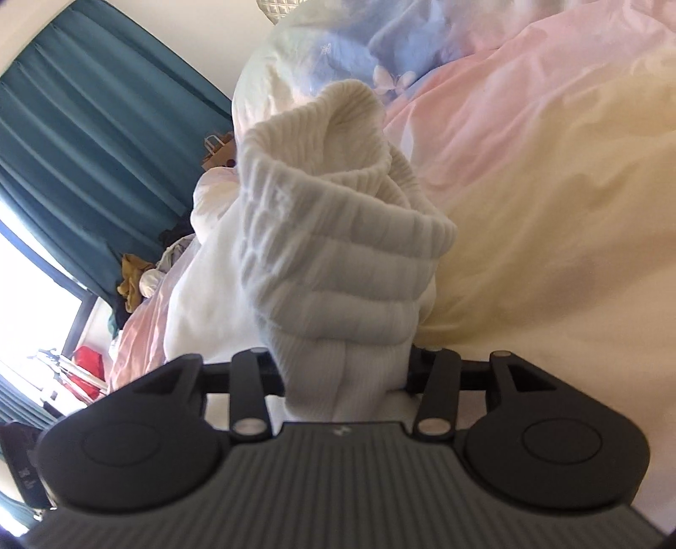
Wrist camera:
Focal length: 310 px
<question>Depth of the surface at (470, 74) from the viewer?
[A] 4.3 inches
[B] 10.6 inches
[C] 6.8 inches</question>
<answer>B</answer>
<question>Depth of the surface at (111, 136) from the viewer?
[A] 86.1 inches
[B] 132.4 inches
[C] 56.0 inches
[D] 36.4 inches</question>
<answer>C</answer>
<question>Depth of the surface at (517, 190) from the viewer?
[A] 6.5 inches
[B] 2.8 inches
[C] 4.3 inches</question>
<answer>A</answer>
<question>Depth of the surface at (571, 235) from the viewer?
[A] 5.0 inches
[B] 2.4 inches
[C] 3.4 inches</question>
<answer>A</answer>
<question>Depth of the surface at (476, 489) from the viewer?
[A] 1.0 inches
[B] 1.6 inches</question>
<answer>B</answer>
